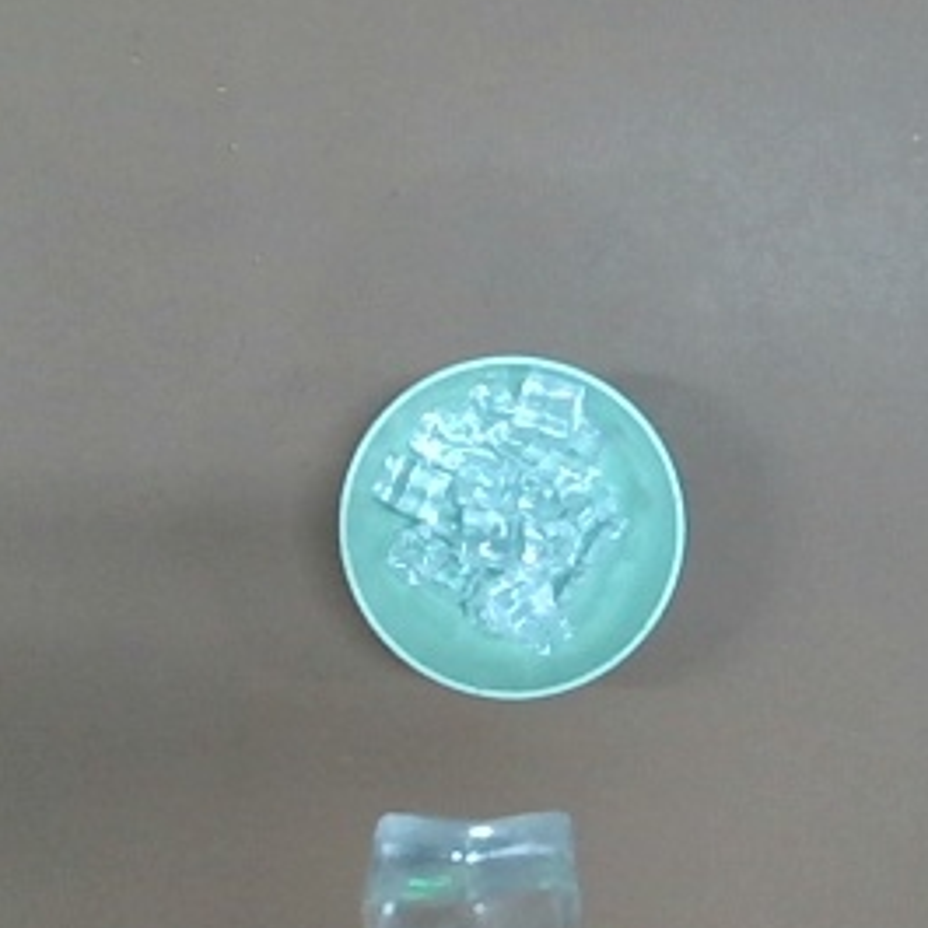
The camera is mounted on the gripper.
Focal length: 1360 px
Hey, how wide's the bowl?
[1] 22.7 cm [2] 13.6 cm

[2]

